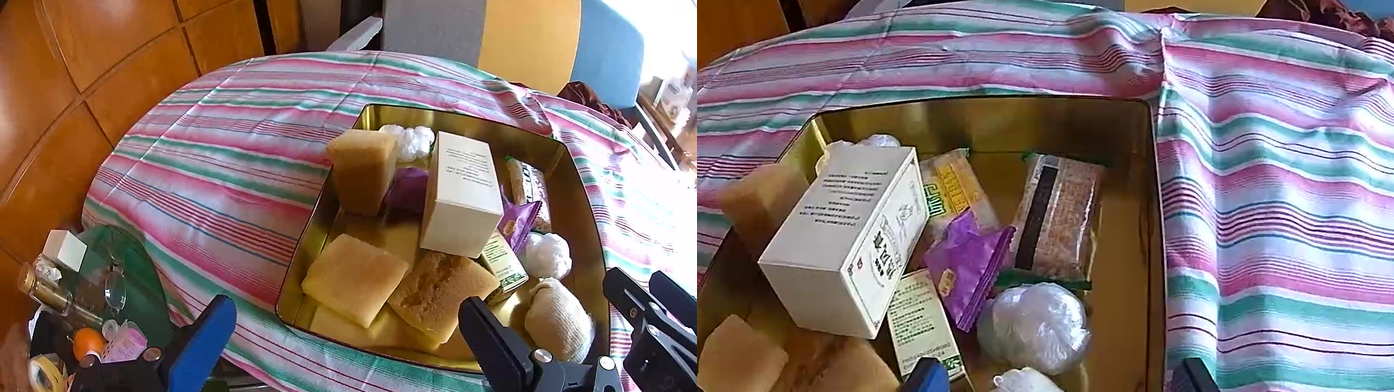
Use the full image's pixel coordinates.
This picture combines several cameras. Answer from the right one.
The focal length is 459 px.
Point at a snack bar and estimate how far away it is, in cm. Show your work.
Pixel: (1059, 213)
Endpoints: (1018, 209), (1092, 225)
Span in pixels = sqrt((1092 - 1018)^2 + (225 - 209)^2) = 76 px
Real span: about 4.5 cm
Distance = focal length * real span / span in pixels = 459 * 4.5 / 76 = 27.2 cm
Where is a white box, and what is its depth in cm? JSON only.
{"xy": [844, 244], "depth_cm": 18.8}
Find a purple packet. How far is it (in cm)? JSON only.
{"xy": [967, 261], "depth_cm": 23.4}
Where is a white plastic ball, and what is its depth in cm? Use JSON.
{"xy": [1036, 326], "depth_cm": 21.2}
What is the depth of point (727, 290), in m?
0.248
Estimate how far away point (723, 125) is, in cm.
44.3
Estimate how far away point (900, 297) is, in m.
0.233
